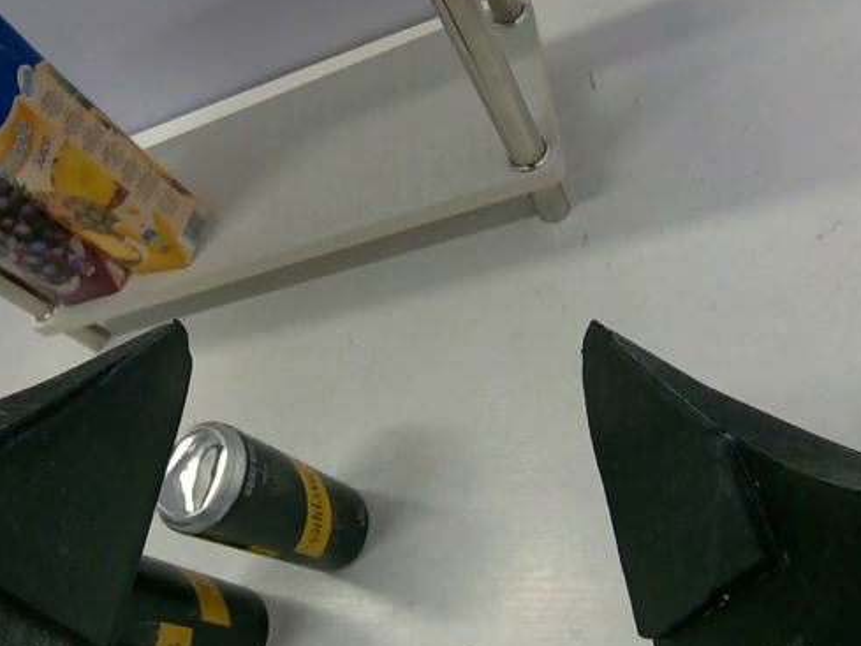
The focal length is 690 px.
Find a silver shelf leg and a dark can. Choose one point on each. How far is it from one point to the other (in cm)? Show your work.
Silver shelf leg: at (500, 95), depth ≈ 42.1 cm
Dark can: at (235, 491), depth ≈ 33.8 cm
Difference across the image ≈ 25.6 cm
Depth difference = 42.1 − 33.8 = 8.3 cm
Total distance = √(difference across the image² + depth difference²) = √(25.6² + 8.3²) = 26.9 cm
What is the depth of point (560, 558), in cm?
38.8
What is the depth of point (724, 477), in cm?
8.0
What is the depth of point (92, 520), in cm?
10.6
